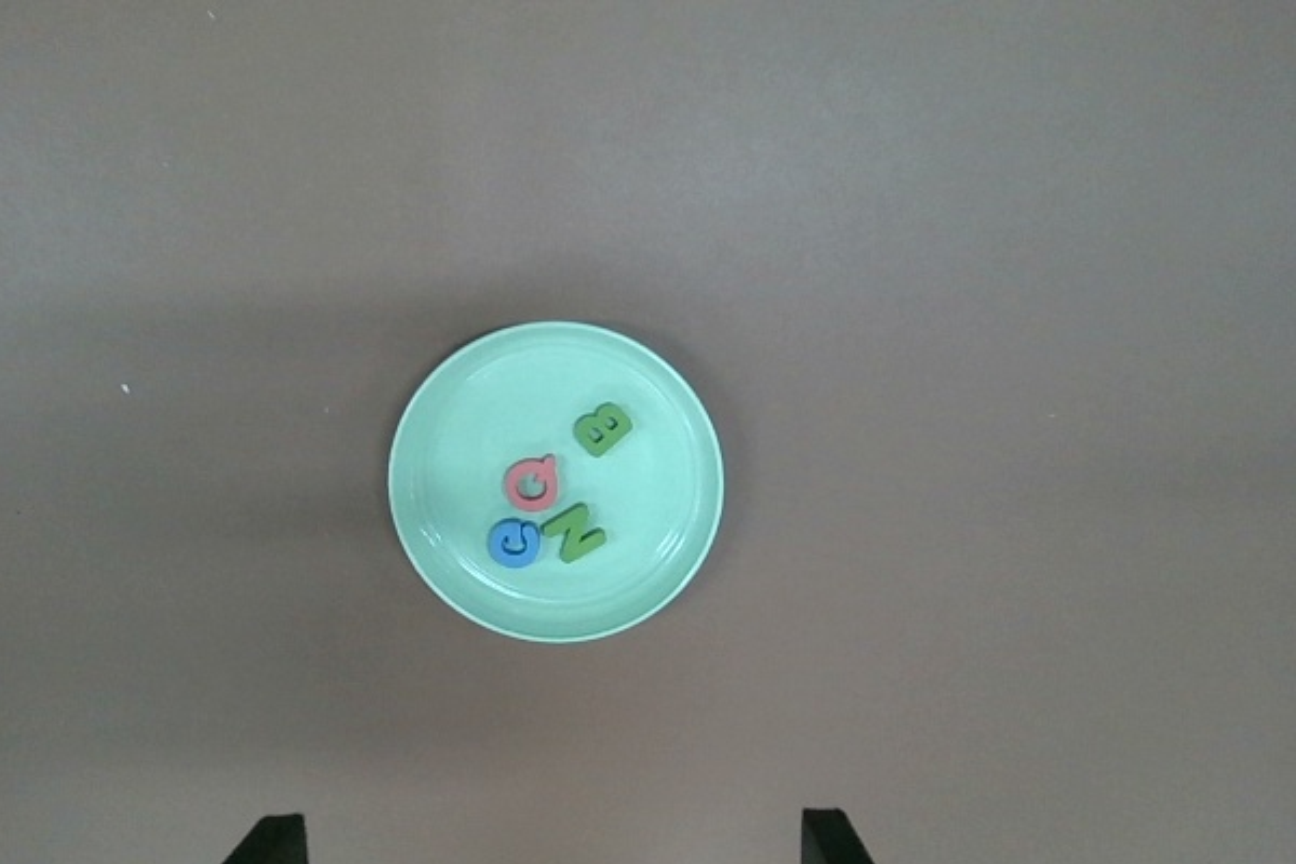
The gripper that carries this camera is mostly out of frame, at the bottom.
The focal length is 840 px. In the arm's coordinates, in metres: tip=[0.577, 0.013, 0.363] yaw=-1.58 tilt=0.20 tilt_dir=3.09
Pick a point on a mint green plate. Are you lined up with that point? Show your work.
Mint green plate: pixel (577, 394)
Going straight down, the gripper lands at: (590, 439)
Error right in the image: about -0.007 m
Error up in the image: about 0.027 m
Image right, in the arm's axes = (cos(yaw), sin(yaw)) = (cos(-1.58), sin(-1.58)) = (-0.009, -1.000)
Image up, in the arm's axes = (-sin(yaw), cos(yaw)) = (1.000, -0.009)
Move = error right * image right + error up * image up = -0.007 * (-0.009, -1.000) + 0.027 * (1.000, -0.009) = (0.027, 0.007) m
Goal = tip + move = (0.577, 0.013) + (0.027, 0.007) = (0.604, 0.020) m
Distance to move = sqrt(0.027^2 + 0.007^2) = 0.028 m
Lined up (within 0.02 m)? 0.028 >= 0.02, so no
